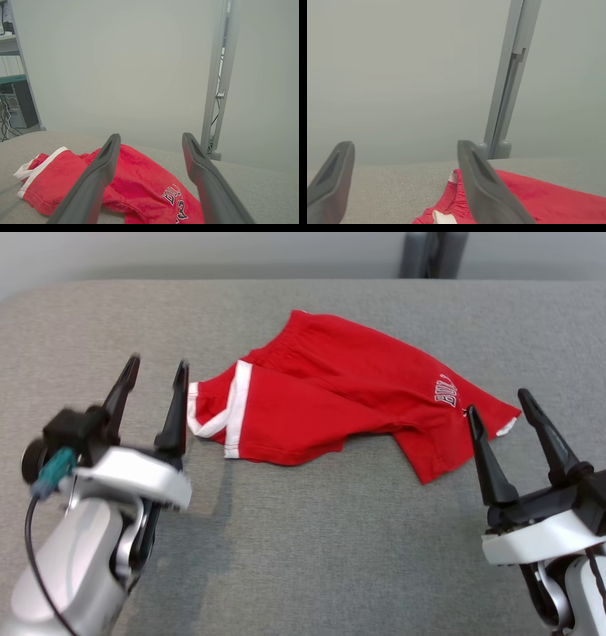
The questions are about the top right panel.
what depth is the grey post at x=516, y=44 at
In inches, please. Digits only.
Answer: 26.9
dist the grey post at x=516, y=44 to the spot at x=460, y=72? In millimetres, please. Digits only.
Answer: 157
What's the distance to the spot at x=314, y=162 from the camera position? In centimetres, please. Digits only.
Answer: 60.6
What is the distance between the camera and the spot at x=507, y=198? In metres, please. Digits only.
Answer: 0.078
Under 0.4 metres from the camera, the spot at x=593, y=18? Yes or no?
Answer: No.
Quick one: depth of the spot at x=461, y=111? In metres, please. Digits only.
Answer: 0.697
